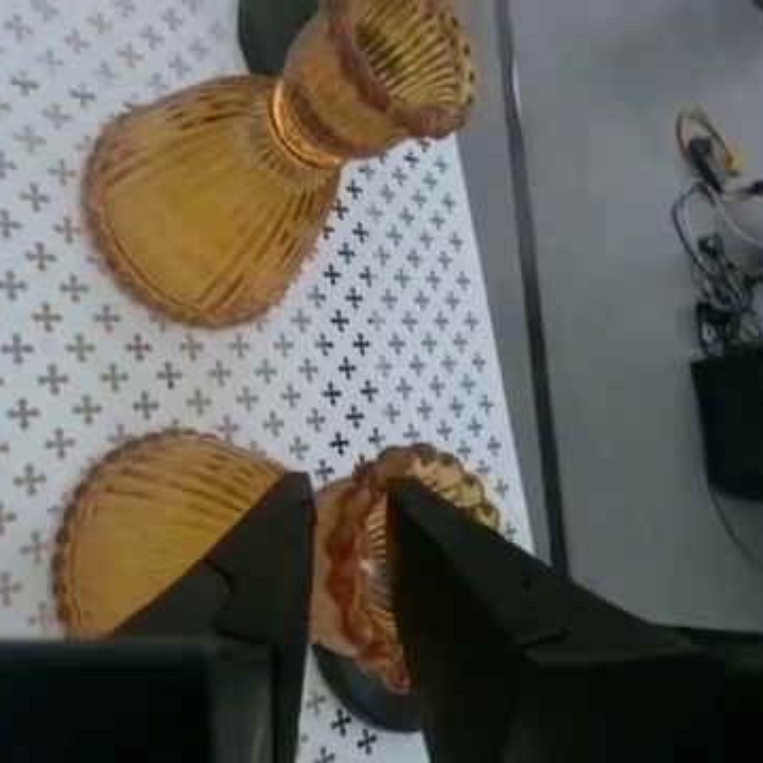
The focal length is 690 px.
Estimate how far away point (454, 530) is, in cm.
8.0
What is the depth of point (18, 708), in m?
0.034
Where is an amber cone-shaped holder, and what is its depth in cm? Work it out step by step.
Pixel: (215, 162)
Edges: (106, 264), (470, 55)
Size in pixels = sqrt((470 - 106)^2 + (264 - 55)^2) = 420 px
Real size ≈ 10.2 cm
Depth = focal length * real size / size in pixels = 690 * 10.2 / 420 = 16.8 cm
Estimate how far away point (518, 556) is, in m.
0.074
